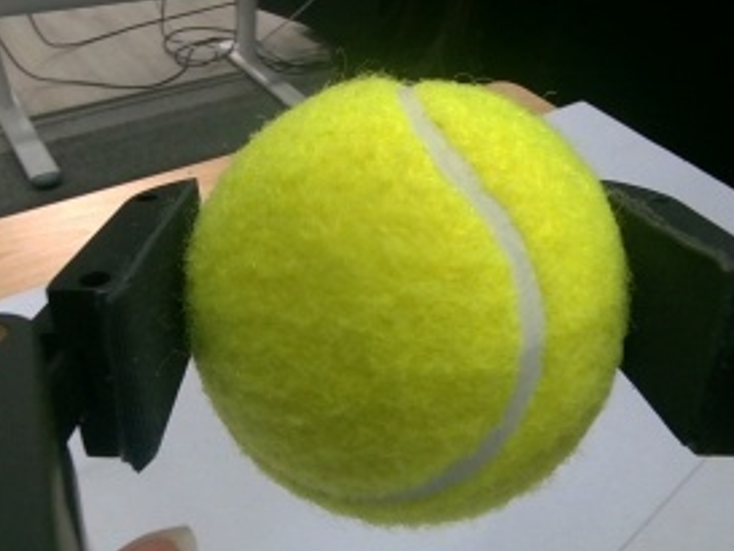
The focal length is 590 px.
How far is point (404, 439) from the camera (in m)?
0.078
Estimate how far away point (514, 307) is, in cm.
7.5
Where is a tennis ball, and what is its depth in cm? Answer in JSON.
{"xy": [407, 262], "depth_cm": 7.4}
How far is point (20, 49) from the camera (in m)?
1.967
